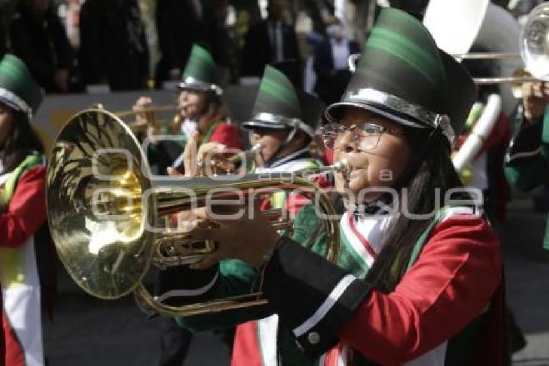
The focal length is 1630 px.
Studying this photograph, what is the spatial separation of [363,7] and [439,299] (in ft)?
47.0

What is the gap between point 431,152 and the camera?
139 inches

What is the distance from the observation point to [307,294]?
3.20 m

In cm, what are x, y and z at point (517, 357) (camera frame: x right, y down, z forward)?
(132, 95, 884)

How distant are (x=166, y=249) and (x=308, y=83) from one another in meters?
12.3

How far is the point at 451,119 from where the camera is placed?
3.56 metres

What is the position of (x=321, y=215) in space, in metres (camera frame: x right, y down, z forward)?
(0.10, 0.07, 3.64)

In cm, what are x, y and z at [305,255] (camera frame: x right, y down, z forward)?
(6, 14, 324)

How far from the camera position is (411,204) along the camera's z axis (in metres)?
3.50

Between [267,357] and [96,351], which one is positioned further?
[96,351]

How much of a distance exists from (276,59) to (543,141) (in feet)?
28.5

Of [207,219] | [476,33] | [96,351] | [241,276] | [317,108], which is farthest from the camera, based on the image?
[96,351]

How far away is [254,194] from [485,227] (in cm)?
54

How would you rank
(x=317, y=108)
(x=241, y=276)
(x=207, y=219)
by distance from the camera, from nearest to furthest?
1. (x=207, y=219)
2. (x=241, y=276)
3. (x=317, y=108)

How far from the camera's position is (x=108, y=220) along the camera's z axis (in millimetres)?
3568

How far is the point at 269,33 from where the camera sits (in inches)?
575

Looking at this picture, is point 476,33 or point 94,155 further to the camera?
point 476,33

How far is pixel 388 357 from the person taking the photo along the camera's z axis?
10.6 ft

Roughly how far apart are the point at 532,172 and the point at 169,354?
7.90 feet

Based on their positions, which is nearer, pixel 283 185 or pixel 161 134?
pixel 283 185

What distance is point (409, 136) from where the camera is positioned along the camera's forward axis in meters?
3.53

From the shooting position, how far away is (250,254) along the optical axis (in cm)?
323

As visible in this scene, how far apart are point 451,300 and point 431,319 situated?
75mm
